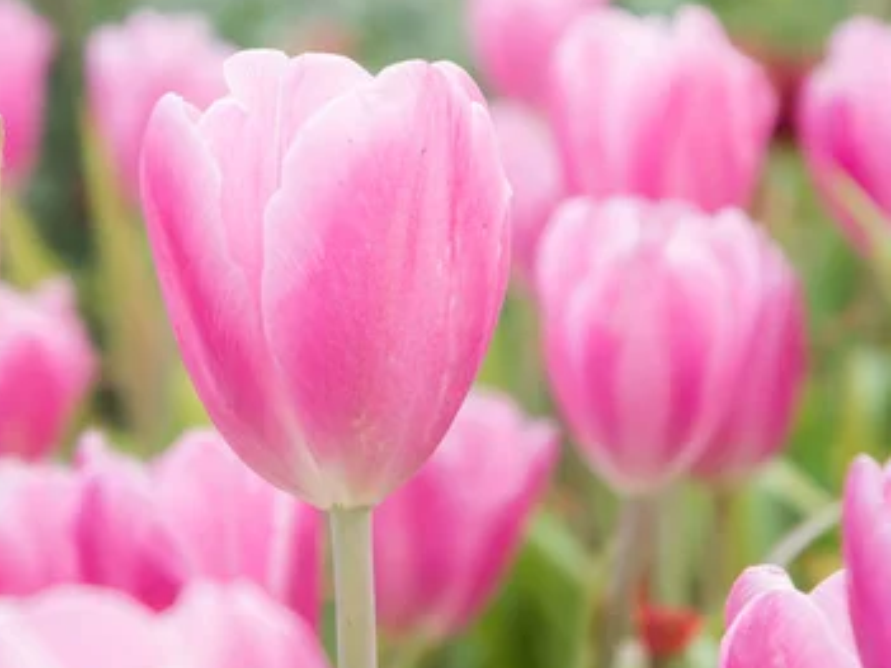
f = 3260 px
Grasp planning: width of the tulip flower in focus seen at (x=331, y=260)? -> Approx. 2.0 in
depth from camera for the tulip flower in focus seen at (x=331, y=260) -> Approx. 18.8 in
